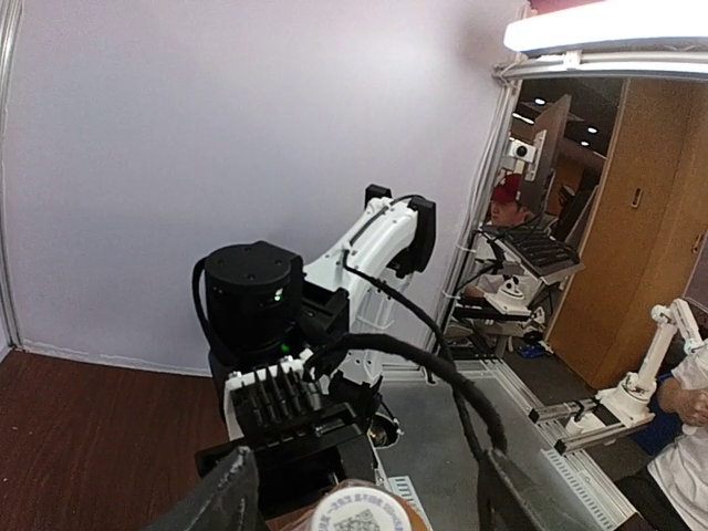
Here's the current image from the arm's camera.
distance to the spot at pixel (614, 363) minus distance to the spot at pixel (222, 93) (centimetres): 167.9
distance to the spot at pixel (620, 227) minus distance to the spot at pixel (357, 241) (centimetres): 189.5
distance to the spot at pixel (606, 357) minus distance to the spot at pixel (522, 189) (centimetres): 151.9
distance camera to the spot at pixel (131, 323) (centimetres): 68.1
dist the spot at pixel (357, 241) to the spot at pixel (614, 363) (centimetres): 268.9
est. distance the spot at pixel (522, 189) to the spot at pixel (620, 227) (centimetres): 218.4
distance from the spot at pixel (606, 357) to the spot at pixel (131, 323) (centimetres): 280.7
